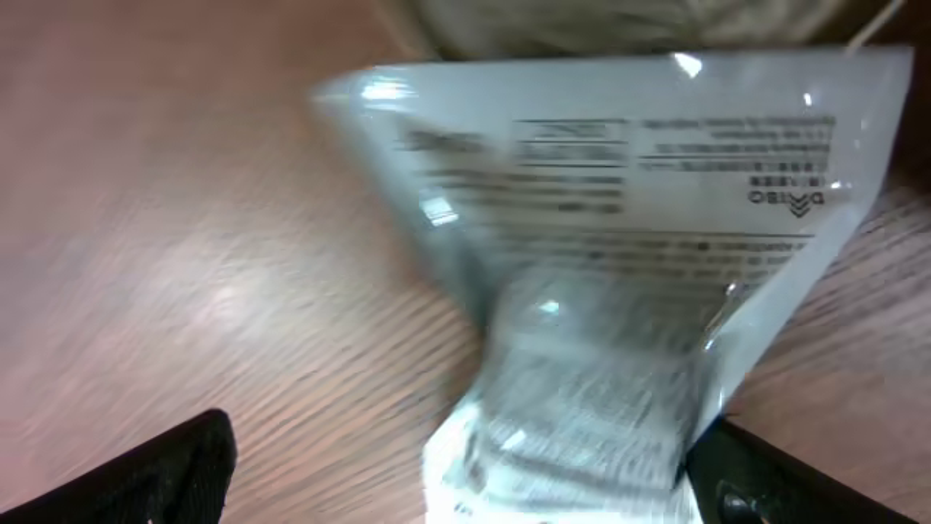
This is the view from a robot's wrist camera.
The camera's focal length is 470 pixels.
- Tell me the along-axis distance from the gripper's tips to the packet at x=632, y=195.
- 0.023m
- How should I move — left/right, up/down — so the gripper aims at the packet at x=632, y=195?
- 0.036m right; 0.043m up
